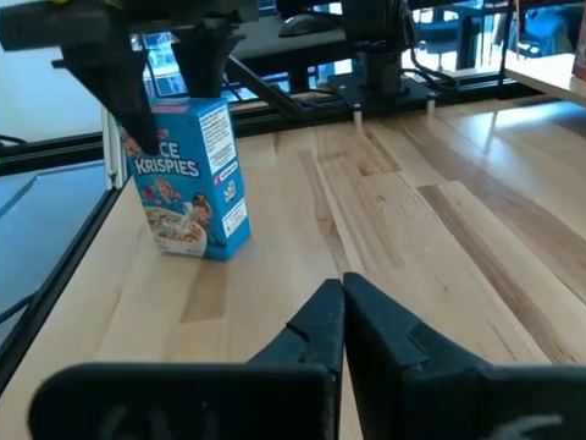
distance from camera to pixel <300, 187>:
0.42 m.
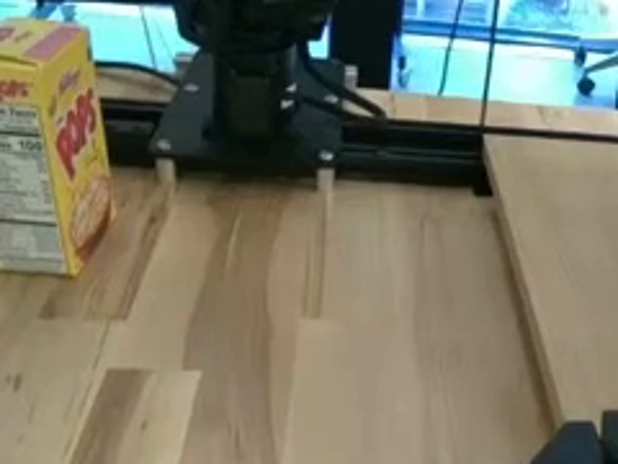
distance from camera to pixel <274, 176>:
0.62 m.
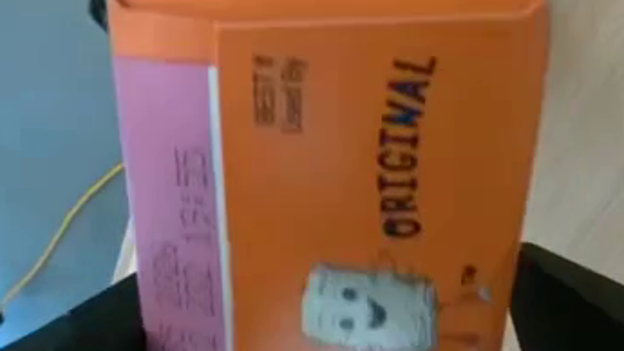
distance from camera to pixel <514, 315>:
0.10 m.
